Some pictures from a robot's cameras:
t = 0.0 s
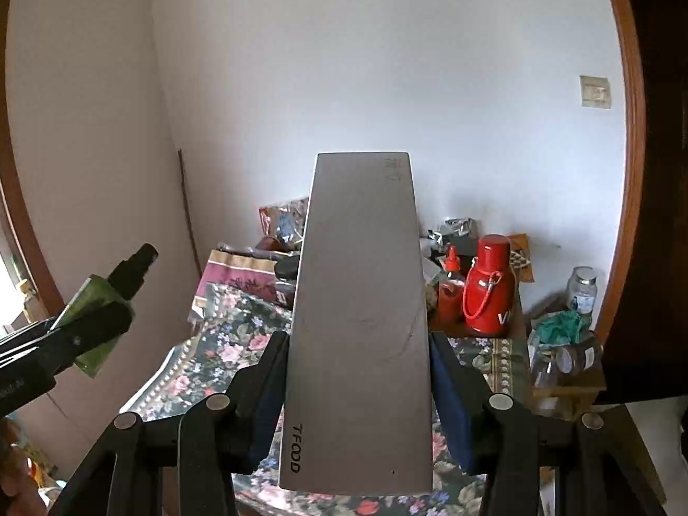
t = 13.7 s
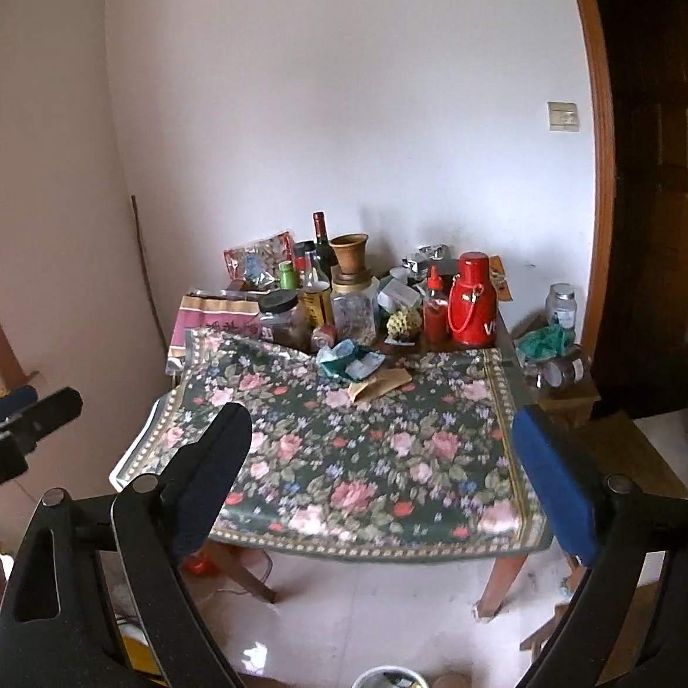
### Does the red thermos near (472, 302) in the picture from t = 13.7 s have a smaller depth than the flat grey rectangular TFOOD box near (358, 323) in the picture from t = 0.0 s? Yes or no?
no

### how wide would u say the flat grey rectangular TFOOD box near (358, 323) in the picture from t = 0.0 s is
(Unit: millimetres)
48

